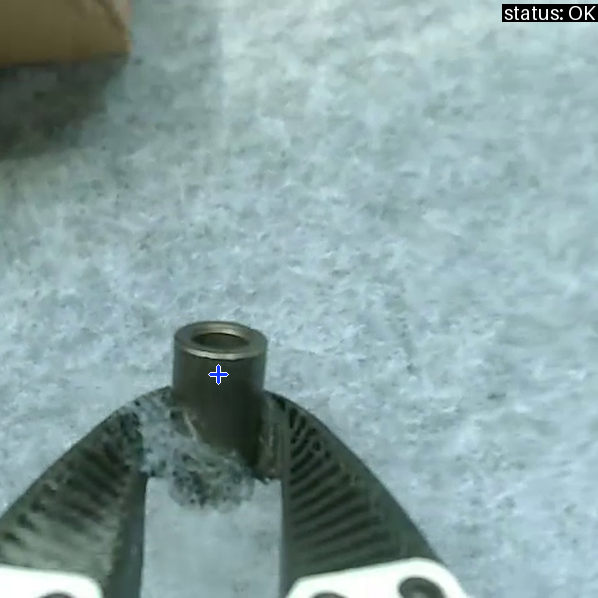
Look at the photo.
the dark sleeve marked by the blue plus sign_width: 0.7 inches
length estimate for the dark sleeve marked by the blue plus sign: 1.0 inches
